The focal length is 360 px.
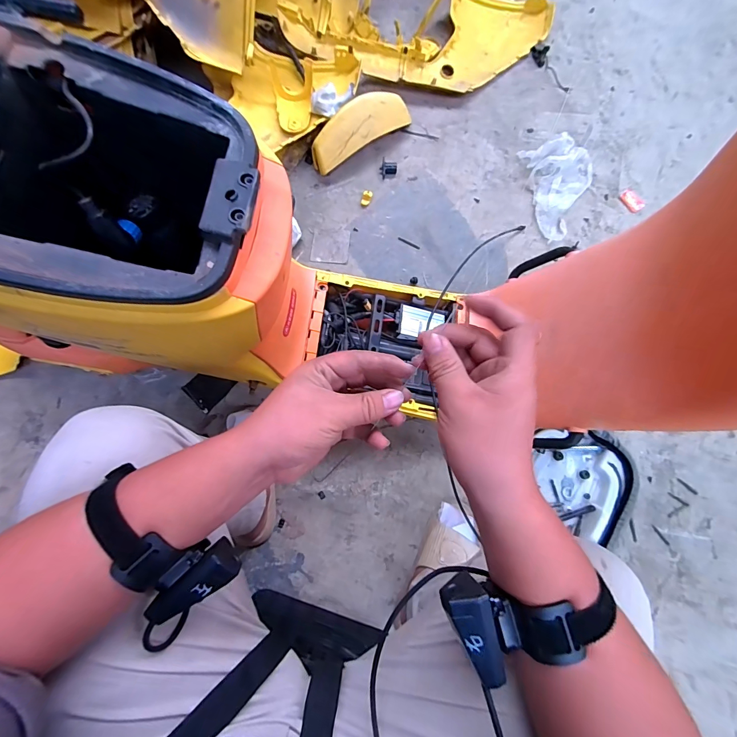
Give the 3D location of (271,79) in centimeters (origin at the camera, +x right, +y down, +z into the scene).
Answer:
(-25.1, -75.0, 92.2)

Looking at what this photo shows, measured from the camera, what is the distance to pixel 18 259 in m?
0.290

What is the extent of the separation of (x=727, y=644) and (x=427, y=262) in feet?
3.427

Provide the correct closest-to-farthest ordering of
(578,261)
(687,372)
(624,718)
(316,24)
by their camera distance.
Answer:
(624,718)
(687,372)
(578,261)
(316,24)

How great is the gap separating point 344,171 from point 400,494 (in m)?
0.860

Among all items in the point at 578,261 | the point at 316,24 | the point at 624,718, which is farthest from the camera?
the point at 316,24

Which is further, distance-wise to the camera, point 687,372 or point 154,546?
point 687,372

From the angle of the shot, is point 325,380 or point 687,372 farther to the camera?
point 687,372

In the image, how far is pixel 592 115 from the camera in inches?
41.11

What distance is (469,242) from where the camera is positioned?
0.937m

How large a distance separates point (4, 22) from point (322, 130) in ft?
2.319

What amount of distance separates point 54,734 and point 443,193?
113.8cm

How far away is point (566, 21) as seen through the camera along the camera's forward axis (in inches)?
43.86

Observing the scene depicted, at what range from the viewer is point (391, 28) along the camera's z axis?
3.644ft

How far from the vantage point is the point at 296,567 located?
737mm

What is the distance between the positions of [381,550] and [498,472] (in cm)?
61.0

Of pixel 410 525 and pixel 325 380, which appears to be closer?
pixel 325 380

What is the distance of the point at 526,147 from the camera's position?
1008mm

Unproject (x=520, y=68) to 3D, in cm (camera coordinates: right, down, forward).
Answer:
(45.5, -89.9, 106.3)

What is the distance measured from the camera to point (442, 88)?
1042mm

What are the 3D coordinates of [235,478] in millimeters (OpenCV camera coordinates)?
(-95, 78, 253)

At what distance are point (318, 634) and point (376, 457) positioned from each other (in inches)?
13.40

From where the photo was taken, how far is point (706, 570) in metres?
0.765
